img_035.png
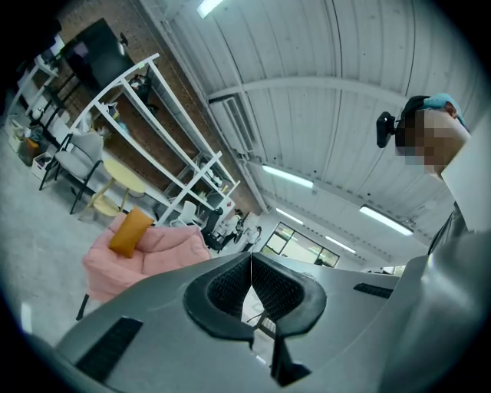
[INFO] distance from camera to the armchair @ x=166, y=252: 0.76 m
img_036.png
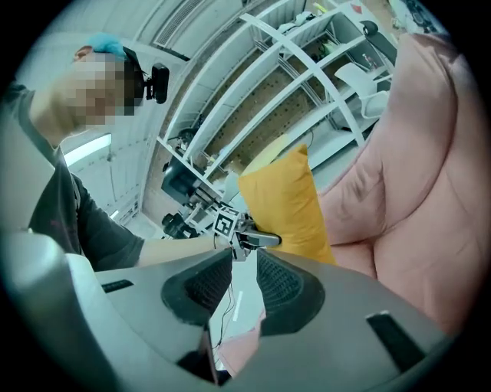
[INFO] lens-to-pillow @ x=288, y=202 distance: 0.21 m
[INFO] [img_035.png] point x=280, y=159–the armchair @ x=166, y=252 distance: 2.66 m
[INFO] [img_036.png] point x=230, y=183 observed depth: 1.50 m
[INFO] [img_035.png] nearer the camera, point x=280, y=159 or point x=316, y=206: Point x=280, y=159
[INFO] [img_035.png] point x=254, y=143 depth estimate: 2.72 m
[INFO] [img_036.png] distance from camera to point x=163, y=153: 2.28 m
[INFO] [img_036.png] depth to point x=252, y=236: 0.28 m
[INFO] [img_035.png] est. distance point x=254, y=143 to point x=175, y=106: 1.87 m
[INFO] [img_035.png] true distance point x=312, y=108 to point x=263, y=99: 0.78 m
